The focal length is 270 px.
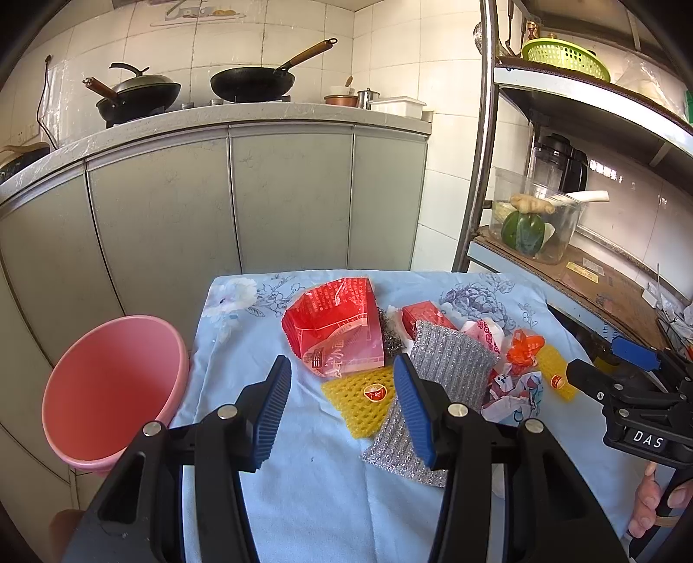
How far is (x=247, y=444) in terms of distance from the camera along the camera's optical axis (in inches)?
2.62

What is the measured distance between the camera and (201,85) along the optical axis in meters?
0.76

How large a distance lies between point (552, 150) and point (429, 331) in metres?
0.65

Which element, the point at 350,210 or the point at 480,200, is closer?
the point at 480,200

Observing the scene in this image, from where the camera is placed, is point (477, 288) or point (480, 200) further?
point (480, 200)

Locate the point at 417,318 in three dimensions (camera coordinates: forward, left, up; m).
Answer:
(0.298, -0.084, -0.027)

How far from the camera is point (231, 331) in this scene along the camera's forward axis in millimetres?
281

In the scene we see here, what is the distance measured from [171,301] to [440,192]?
104.2 centimetres

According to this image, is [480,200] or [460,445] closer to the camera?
[460,445]

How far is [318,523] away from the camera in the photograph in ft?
0.43

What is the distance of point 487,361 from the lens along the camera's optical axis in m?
0.21

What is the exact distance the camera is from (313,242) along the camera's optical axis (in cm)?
87.1

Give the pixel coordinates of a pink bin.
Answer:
(113, 390)

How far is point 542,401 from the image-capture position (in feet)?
0.71

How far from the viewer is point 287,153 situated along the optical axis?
0.67 metres

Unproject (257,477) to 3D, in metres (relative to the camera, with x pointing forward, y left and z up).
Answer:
(0.158, 0.065, -0.137)

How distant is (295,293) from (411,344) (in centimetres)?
16.9

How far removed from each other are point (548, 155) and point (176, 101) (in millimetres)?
1348
